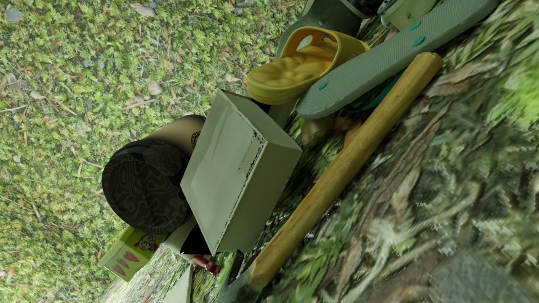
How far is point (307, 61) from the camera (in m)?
0.57
